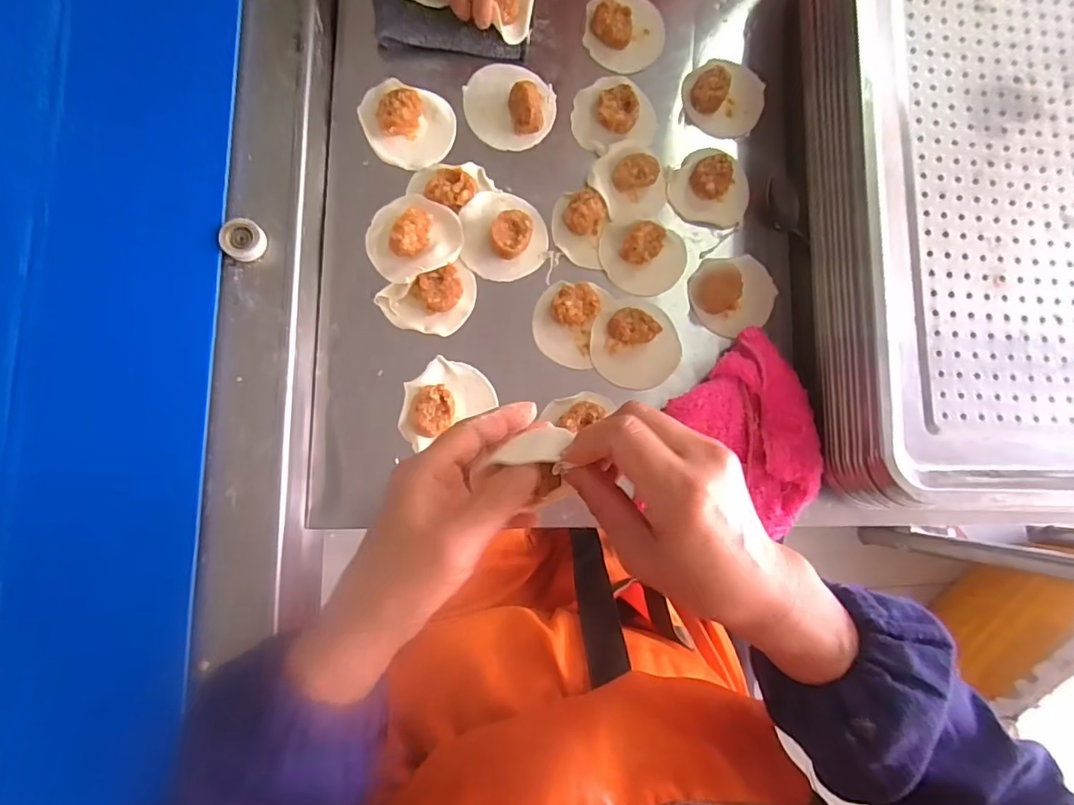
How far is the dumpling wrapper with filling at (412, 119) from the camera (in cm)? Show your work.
Opposite edges: (358, 119), (456, 119)
Physical size ~ 8.8 cm
Size in pixels = 456 - 358 = 98 px
Focal length ~ 510 px
Depth = focal length * physical size / size in pixels = 510 * 8.8 / 98 = 45.8 cm
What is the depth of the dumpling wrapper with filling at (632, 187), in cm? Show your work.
Opposite edges: (627, 140), (627, 223)
Physical size ~ 7.7 cm
Size in pixels = 223 - 140 = 83 px
Depth = focal length * physical size / size in pixels = 510 * 7.7 / 83 = 47.3 cm
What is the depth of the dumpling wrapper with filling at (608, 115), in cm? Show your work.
Opposite edges: (570, 116), (656, 116)
Physical size ~ 8.2 cm
Size in pixels = 656 - 570 = 86 px
Depth = focal length * physical size / size in pixels = 510 * 8.2 / 86 = 48.6 cm
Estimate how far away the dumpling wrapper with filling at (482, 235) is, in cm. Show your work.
Opposite edges: (501, 191), (501, 281)
Physical size ~ 8.1 cm
Size in pixels = 281 - 191 = 90 px
Depth = focal length * physical size / size in pixels = 510 * 8.1 / 90 = 45.9 cm
